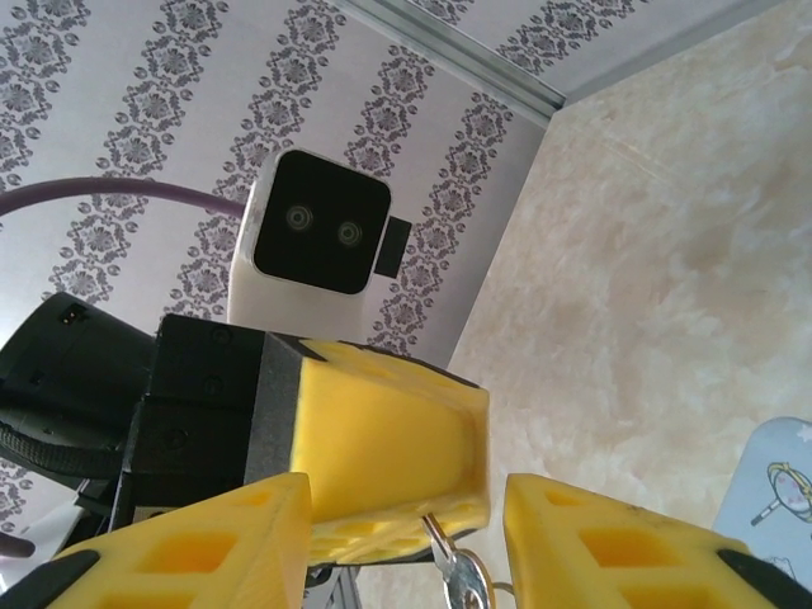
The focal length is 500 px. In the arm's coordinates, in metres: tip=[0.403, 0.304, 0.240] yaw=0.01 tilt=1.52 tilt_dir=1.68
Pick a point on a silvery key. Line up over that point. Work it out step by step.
Silvery key: pixel (453, 577)
Where the gripper would land: (409, 498)
Gap right in the image: about -0.005 m (measured in the arm's xy plane; from this camera angle, the point appears right of the landing spot)
Gap up in the image: about -0.010 m
Image right, in the arm's axes = (cos(yaw), sin(yaw)) = (cos(0.01), sin(0.01)) = (1.000, 0.010)
Image up, in the arm's axes = (-sin(yaw), cos(yaw)) = (-0.010, 1.000)
Move = gap right * image right + gap up * image up = -0.005 * (1.000, 0.010) + (-0.010) * (-0.010, 1.000) = (-0.005, -0.010) m
Goal = tip + move = (0.403, 0.304) + (-0.005, -0.010) = (0.398, 0.294) m
Distance to move = sqrt((-0.005)^2 + (-0.010)^2) = 0.011 m
Lined up before the move (within 0.02 m)? 0.011 < 0.02, so yes
